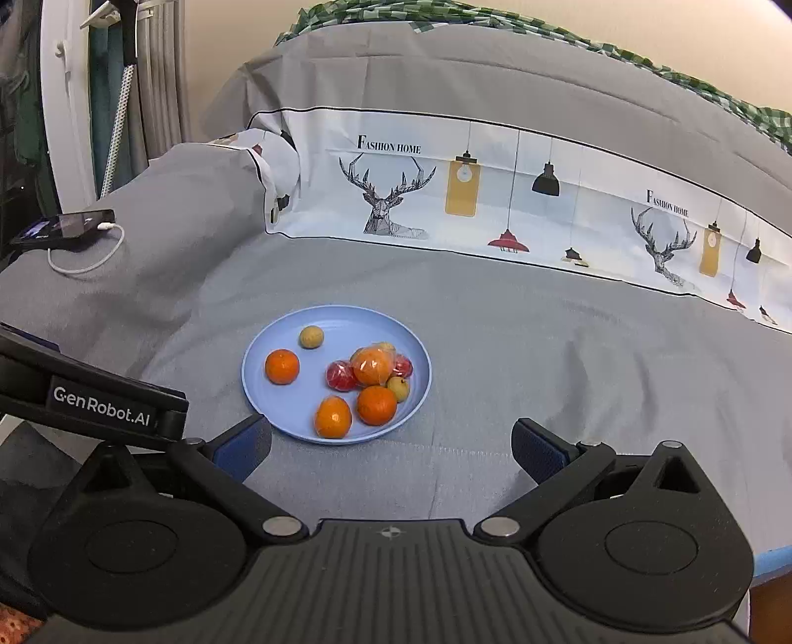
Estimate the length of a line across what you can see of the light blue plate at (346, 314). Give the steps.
Physical size ≈ 19.6 cm
Edges: (240, 375), (431, 375)
Size in the image = 431 - 240 = 191 px
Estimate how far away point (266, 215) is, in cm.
62.7
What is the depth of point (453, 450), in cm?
33.2
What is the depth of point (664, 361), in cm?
43.9
